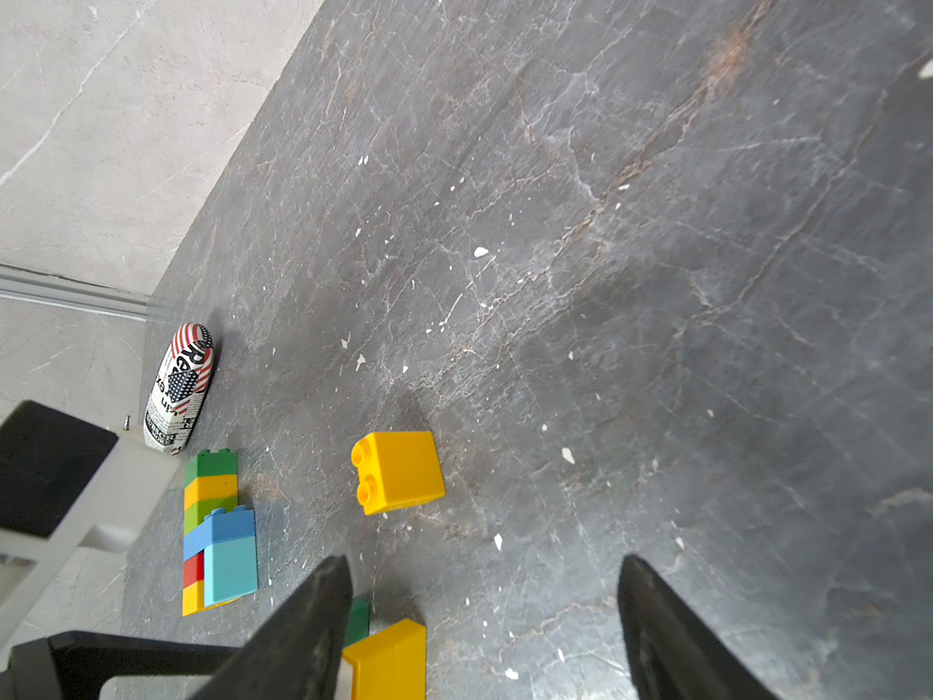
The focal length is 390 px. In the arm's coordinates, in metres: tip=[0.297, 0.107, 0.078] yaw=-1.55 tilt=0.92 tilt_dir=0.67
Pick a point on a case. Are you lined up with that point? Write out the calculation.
Case: at (180, 388)
Spot straight below the gripper: (606, 529)
Error right in the picture ≈ -0.438 m
Error up in the picture ≈ 0.080 m
Picture right, in the arm's axes = (cos(yaw), sin(yaw)) = (cos(-1.55), sin(-1.55)) = (0.021, -1.000)
Picture up, in the arm's axes = (-sin(yaw), cos(yaw)) = (1.000, 0.021)
Move = error right · picture right + error up · picture up = -0.438 · (0.021, -1.000) + 0.080 · (1.000, 0.021) = (0.071, 0.440) m
Target = tip + move = (0.297, 0.107) + (0.071, 0.440) = (0.368, 0.547) m
Distance to move = √(0.071² + 0.440²) = 0.446 m
Lined up (within 0.02 m)? 0.446 ≥ 0.02, so no
